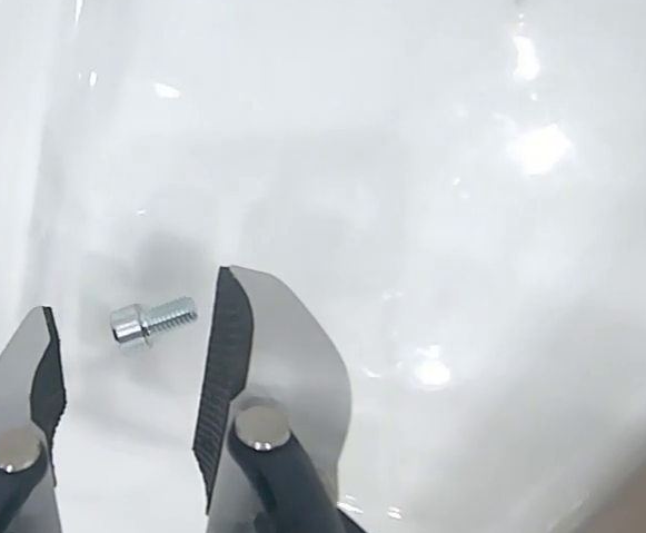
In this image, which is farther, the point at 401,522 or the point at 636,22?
the point at 401,522

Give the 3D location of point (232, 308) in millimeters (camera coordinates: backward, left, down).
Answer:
(-108, 18, 9)

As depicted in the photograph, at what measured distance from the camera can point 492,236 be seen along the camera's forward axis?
145 millimetres

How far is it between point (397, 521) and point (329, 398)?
113 millimetres

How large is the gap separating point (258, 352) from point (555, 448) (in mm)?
117

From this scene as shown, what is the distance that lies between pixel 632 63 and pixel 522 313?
61 millimetres

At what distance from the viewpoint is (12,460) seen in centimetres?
7.1

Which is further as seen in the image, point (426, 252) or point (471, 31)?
point (426, 252)

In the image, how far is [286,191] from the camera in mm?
133

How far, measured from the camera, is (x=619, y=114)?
0.14 m

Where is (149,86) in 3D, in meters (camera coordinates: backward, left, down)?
(-0.117, 0.039, -0.041)

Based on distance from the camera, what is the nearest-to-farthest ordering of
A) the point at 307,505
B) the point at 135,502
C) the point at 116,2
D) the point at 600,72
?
1. the point at 307,505
2. the point at 116,2
3. the point at 600,72
4. the point at 135,502

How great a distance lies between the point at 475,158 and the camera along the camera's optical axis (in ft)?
0.44

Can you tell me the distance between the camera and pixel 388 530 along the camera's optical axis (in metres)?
0.19

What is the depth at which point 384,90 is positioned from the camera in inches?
4.95

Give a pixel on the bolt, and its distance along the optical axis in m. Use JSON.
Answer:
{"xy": [152, 326], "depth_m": 0.140}

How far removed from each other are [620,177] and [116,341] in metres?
0.13

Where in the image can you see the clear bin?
[347, 32]

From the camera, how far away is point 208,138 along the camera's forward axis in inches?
4.91
